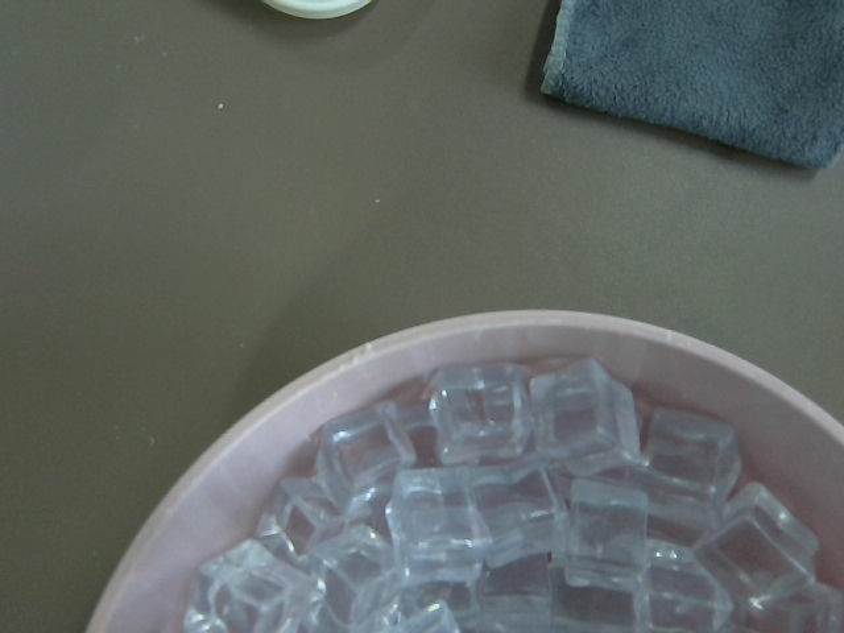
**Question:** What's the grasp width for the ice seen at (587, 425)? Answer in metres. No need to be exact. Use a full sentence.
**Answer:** A gripper closing on the ice seen at (587, 425) needs an opening of about 0.03 metres.

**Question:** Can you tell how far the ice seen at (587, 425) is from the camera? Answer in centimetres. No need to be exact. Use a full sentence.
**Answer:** From the lens, the ice seen at (587, 425) is about 16 centimetres away.

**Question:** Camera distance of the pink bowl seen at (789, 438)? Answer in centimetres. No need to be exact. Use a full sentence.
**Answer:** Measured from the camera, the pink bowl seen at (789, 438) is 15 centimetres away.

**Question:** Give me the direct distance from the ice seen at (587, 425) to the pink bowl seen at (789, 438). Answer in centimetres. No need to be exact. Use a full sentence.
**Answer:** A straight line from the ice seen at (587, 425) to the pink bowl seen at (789, 438) would be 5 centimetres long.

